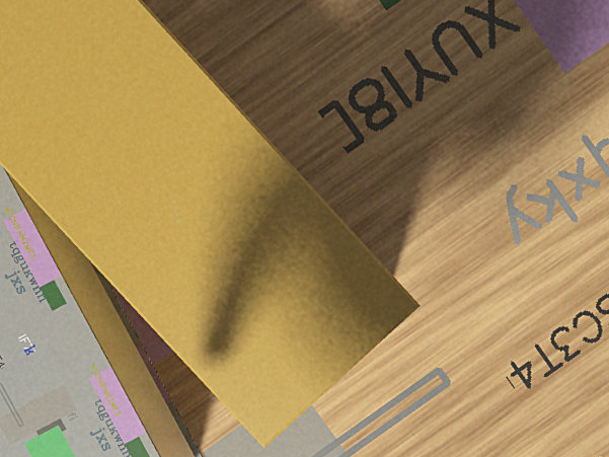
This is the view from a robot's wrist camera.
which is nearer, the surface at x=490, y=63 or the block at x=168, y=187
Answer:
That would be the block at x=168, y=187.
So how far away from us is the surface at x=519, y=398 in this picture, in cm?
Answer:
About 21 centimetres.
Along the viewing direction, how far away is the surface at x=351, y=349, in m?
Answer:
0.15 metres or so.
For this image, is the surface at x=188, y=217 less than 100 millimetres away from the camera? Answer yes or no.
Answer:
No
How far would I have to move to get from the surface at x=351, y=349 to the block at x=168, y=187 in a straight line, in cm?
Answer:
I'd say 6 centimetres.
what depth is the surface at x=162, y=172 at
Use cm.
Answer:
15 centimetres from the camera.
